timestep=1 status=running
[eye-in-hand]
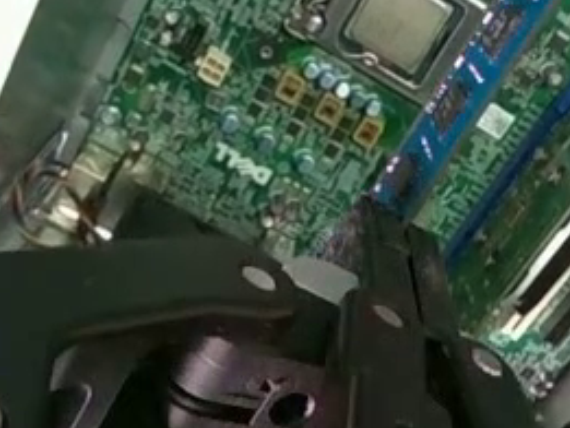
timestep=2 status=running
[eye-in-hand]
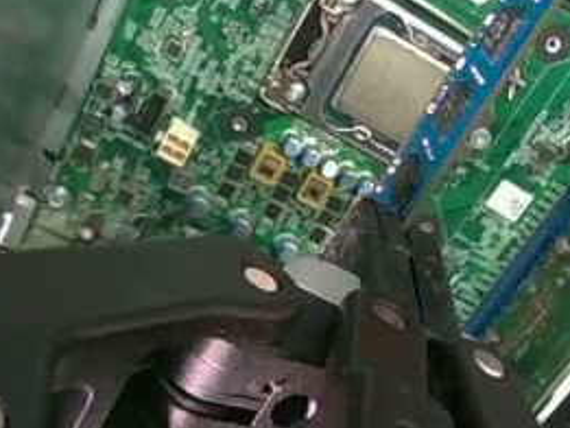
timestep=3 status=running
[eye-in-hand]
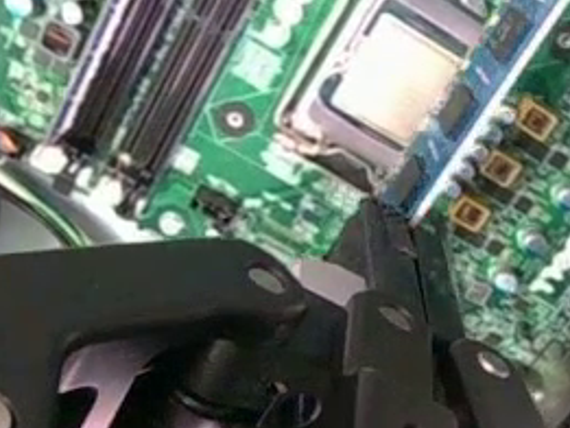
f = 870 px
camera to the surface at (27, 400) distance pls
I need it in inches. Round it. 3
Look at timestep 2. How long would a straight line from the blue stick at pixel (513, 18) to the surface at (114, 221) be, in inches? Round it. 7
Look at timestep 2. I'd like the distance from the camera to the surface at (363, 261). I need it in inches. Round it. 6
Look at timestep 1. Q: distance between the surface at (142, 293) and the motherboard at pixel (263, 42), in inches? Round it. 10
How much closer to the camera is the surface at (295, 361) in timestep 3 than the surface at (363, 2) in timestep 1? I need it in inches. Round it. 9
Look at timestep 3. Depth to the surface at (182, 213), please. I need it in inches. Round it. 12
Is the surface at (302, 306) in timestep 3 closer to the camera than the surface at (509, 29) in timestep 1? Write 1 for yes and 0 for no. 1
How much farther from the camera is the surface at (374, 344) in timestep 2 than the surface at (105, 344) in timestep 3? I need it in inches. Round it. 1
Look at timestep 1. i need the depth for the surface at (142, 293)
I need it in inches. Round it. 4
